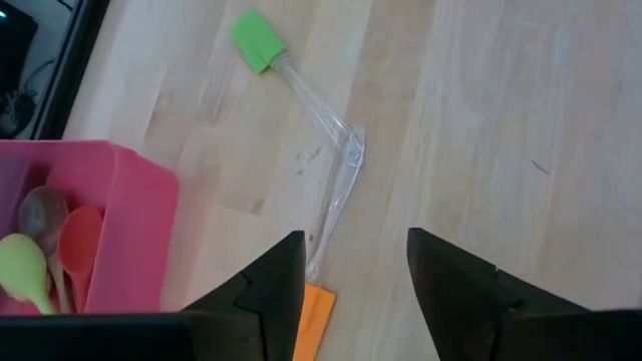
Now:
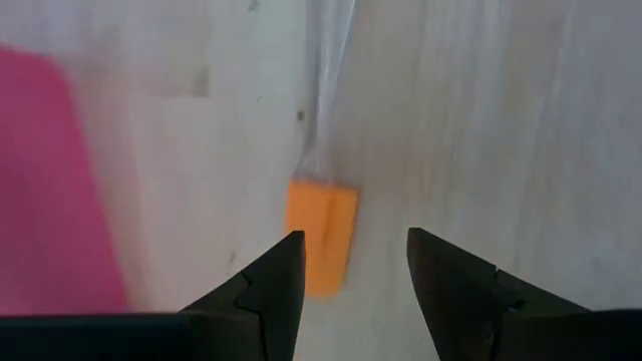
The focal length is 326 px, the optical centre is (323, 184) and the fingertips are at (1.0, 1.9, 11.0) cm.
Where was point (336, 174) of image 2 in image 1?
[323, 280]
